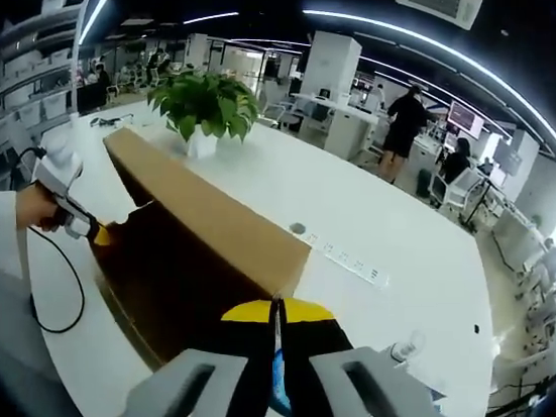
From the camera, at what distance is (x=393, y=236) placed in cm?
55.6

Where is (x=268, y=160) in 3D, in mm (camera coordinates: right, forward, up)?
(-34, 779, 181)

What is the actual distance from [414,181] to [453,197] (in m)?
0.664

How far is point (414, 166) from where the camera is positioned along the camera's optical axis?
240.6 cm

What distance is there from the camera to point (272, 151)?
0.854 m

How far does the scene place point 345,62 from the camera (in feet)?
13.479

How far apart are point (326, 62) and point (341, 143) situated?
3.071 metres

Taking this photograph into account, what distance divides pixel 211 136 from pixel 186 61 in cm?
641.7

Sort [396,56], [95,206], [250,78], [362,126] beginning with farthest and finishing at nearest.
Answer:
[250,78] → [396,56] → [362,126] → [95,206]

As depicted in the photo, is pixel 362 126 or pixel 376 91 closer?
pixel 362 126

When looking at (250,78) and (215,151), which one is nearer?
(215,151)

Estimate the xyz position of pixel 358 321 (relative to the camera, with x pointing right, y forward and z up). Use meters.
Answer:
(0.148, 0.330, -0.208)

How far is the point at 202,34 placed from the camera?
14.915 ft

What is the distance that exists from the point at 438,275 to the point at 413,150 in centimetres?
249.2

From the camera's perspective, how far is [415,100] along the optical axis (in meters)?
1.893

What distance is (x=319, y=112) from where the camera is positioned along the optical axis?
429.2cm

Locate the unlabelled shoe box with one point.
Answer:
[206, 249]

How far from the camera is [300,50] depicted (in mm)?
4817
